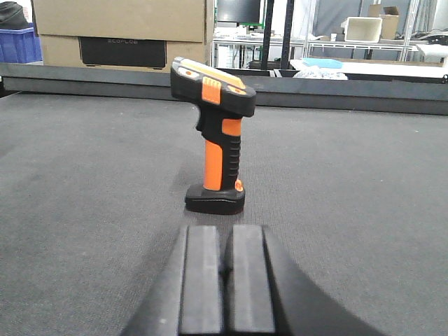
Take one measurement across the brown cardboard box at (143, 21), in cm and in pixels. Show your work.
Real size ≈ 49.9 cm
Endpoints: (35, 21), (213, 21)
Size in the image = 213 - 35 = 178 px
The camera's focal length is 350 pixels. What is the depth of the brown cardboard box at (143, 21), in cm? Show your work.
Depth = focal length × real size / size in the image = 350 × 49.9 / 178 = 98.1 cm
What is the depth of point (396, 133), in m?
0.784
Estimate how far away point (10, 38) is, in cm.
165.4
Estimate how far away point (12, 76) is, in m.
1.033
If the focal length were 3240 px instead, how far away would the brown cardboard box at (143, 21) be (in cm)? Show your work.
Depth = focal length × real size / size in the image = 3240 × 49.9 / 178 = 908.3 cm
